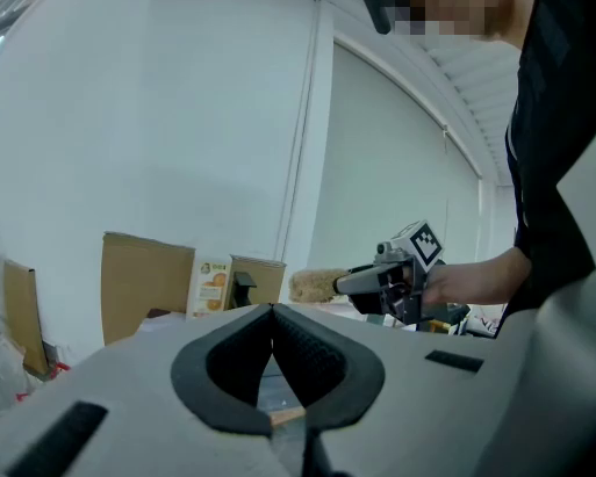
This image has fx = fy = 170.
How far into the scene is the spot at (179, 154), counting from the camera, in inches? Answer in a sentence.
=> From where the picture was taken, the spot at (179, 154) is about 17.2 inches away.
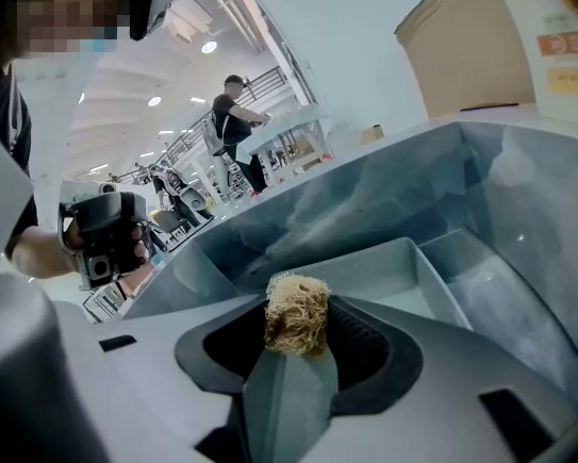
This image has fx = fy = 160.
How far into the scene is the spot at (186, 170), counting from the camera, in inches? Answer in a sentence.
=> From where the picture was taken, the spot at (186, 170) is about 207.1 inches away.
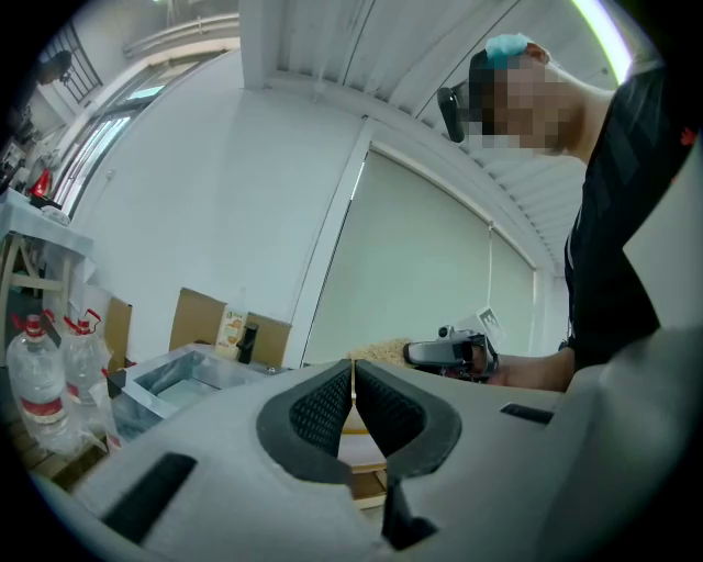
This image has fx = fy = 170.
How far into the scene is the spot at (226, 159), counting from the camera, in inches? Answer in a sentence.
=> From where the picture was taken, the spot at (226, 159) is about 30.1 inches away.
